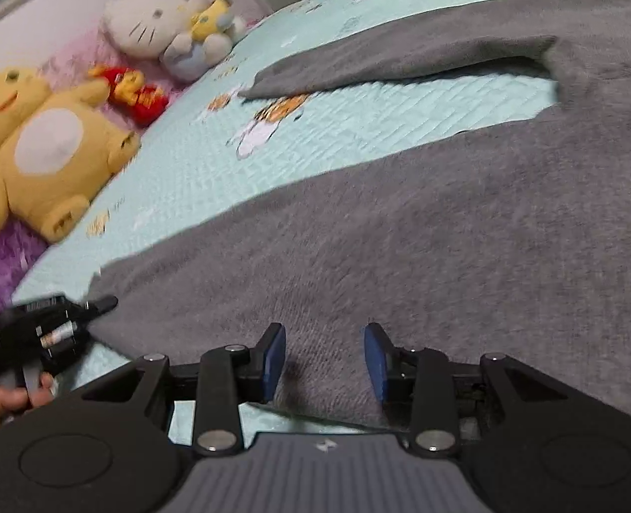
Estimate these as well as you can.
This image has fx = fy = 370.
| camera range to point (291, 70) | 526 mm. |
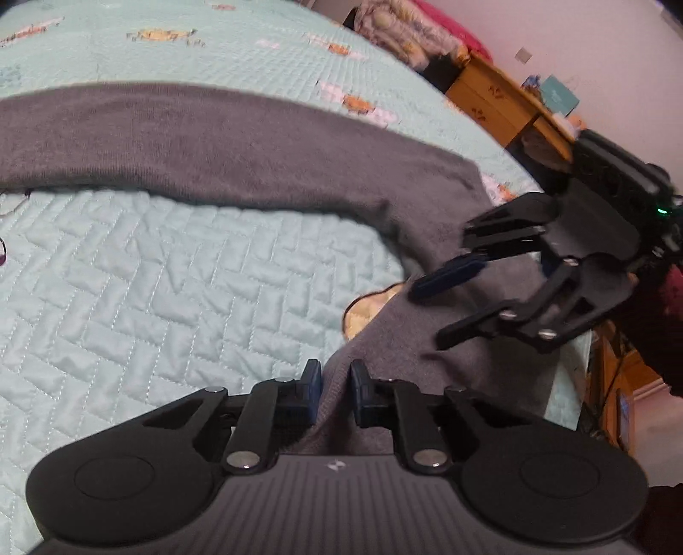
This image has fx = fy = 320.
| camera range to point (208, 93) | 261 mm. |
